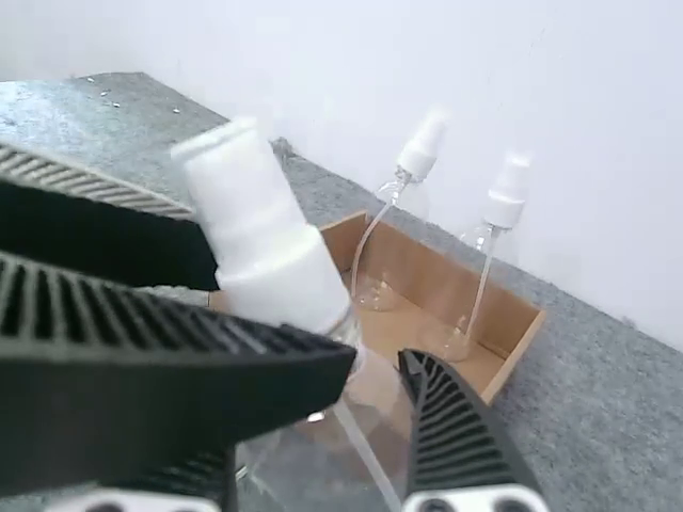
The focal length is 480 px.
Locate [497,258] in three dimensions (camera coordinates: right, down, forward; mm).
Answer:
(92, 1, 302)

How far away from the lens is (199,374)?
0.060 m

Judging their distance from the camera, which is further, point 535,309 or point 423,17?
point 423,17

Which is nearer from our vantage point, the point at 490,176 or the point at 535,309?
the point at 535,309

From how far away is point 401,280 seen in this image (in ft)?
1.213

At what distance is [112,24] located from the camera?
2.245 feet

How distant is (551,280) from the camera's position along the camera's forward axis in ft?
1.496

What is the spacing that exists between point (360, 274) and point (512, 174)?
6.01 inches

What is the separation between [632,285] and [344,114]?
1.070 ft

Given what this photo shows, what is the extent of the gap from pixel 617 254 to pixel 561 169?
8.8cm

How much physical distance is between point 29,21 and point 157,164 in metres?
0.575

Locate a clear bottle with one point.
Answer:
(326,453)

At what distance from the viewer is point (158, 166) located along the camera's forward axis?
18.32 inches

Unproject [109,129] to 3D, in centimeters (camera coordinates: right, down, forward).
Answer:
(-25.2, -13.3, 50.4)

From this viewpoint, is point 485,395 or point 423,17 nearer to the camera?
point 485,395

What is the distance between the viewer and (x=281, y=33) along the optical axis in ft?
1.750

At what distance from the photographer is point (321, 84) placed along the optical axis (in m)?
0.526

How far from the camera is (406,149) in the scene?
30.9 cm
